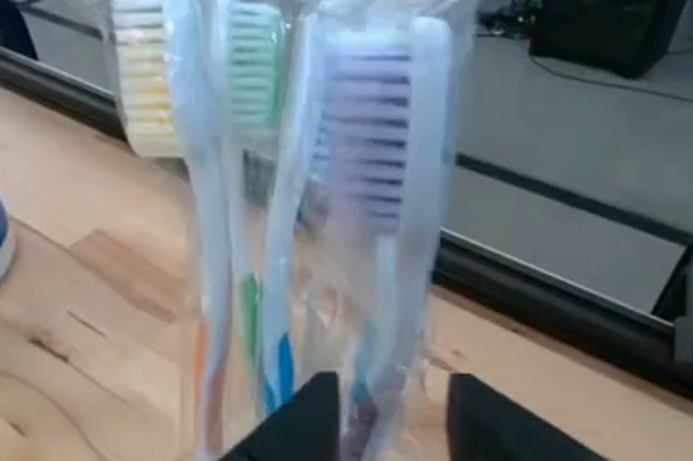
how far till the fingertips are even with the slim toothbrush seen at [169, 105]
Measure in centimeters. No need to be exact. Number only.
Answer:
2
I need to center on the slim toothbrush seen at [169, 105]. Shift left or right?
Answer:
left
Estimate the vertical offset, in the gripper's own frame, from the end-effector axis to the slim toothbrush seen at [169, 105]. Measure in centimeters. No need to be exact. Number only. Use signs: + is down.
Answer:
-5
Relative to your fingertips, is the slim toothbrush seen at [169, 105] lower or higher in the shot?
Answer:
higher
